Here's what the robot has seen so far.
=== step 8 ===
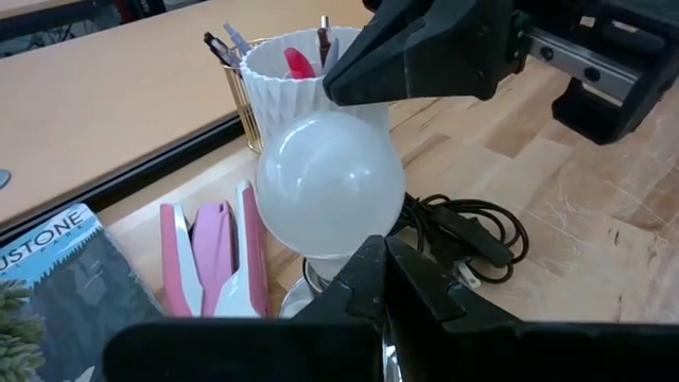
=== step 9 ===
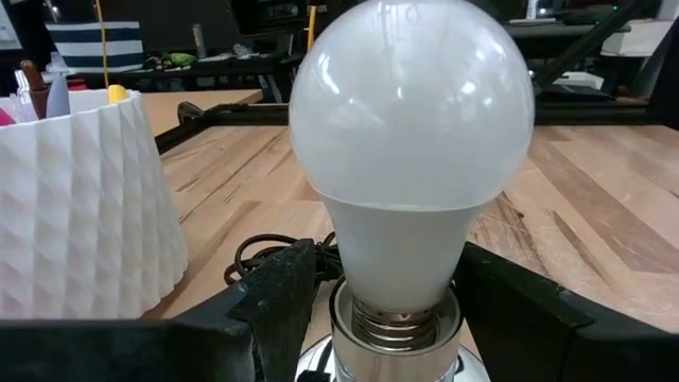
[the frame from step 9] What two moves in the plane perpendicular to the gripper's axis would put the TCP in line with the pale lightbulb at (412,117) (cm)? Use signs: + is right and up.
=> [0.2, 4.8]
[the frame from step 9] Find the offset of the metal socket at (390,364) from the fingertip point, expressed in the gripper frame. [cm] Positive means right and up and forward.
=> [0.2, -1.4, -3.0]
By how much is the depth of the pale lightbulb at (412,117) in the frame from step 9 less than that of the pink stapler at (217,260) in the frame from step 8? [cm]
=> 18.2
